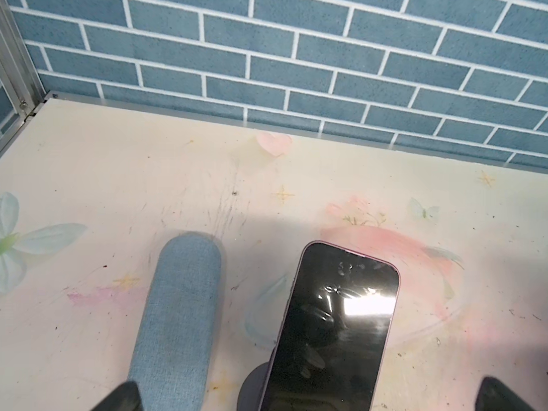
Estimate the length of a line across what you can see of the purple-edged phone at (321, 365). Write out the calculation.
True span: about 7.1 cm
Opposite edges: (273, 353), (377, 379)
Apparent span = sqrt((377 - 273)^2 + (379 - 353)^2) = 107 px
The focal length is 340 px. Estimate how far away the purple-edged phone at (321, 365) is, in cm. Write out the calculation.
Distance from the camera = focal length * true span / apparent span = 340 * 7.1 / 107 = 22.6 cm
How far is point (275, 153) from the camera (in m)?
0.480
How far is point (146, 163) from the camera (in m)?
0.428
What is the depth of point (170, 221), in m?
0.384
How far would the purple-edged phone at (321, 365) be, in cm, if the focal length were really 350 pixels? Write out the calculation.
Distance from the camera = focal length * true span / apparent span = 350 * 7.1 / 107 = 23.2 cm
